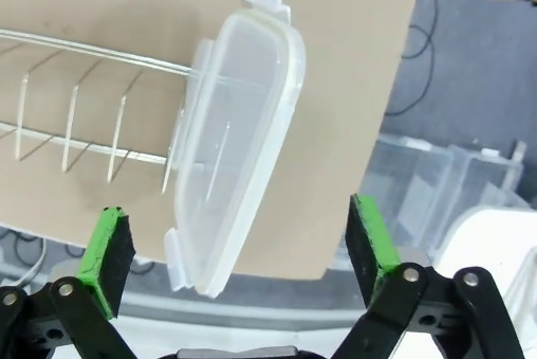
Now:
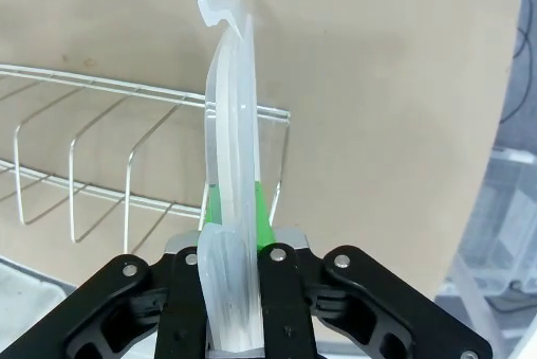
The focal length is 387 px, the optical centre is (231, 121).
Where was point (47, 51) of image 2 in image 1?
[32, 18]
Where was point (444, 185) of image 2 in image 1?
[346, 141]
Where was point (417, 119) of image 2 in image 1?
[326, 88]
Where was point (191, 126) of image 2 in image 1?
[155, 86]
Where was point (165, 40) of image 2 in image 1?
[137, 16]
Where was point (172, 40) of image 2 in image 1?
[143, 17]
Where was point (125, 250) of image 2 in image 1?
[86, 193]
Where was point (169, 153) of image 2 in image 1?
[132, 107]
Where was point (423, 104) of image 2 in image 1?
[331, 77]
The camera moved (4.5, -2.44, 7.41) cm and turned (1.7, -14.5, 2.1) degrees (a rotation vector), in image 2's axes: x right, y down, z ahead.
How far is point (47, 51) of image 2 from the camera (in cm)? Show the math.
Same point in image 1: (32, 18)
Lens distortion: too large to triangulate
Depth by eye ≈ 28.2 cm
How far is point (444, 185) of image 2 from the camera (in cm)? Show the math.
Same point in image 1: (346, 141)
Lens distortion: too large to triangulate
Depth by eye ≈ 26.0 cm
